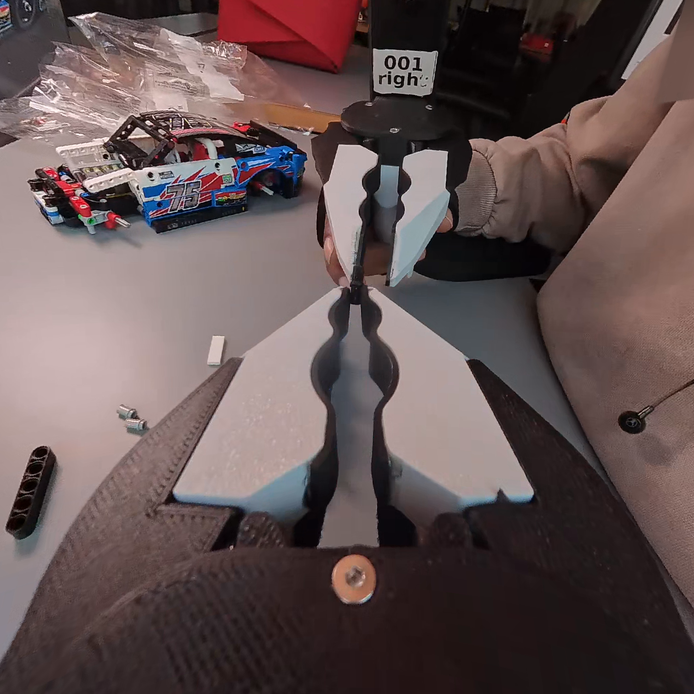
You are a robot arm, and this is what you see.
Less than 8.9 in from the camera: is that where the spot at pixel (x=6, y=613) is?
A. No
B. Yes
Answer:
B.
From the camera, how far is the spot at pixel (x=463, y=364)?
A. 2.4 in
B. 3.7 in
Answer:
B.
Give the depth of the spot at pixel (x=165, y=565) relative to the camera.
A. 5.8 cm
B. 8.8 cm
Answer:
A.
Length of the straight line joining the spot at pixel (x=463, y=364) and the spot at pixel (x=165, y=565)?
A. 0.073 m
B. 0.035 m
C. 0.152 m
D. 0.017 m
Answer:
A.
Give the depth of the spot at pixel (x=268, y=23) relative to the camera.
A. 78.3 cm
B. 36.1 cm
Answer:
A.
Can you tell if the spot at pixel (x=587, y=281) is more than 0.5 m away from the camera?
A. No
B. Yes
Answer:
A.
